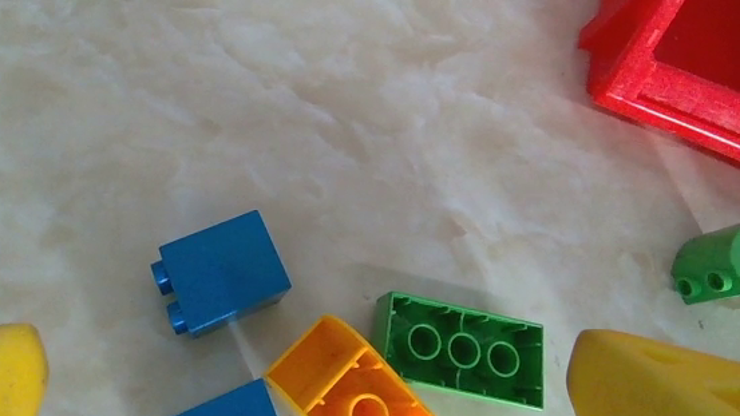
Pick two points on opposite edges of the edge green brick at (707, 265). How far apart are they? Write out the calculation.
True span: about 3.1 cm
Edge pixels: (702, 235), (713, 299)
Span in the image = sqrt((713 - 702)^2 + (299 - 235)^2) = 65 px
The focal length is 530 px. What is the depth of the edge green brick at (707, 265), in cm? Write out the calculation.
Depth = focal length * true span / span in the image = 530 * 3.1 / 65 = 25.3 cm
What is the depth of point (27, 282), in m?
0.20
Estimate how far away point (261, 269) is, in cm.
18.8
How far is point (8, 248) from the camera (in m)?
0.21
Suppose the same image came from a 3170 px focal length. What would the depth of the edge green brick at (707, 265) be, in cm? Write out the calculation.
Depth = focal length * true span / span in the image = 3170 * 3.1 / 65 = 151.2 cm
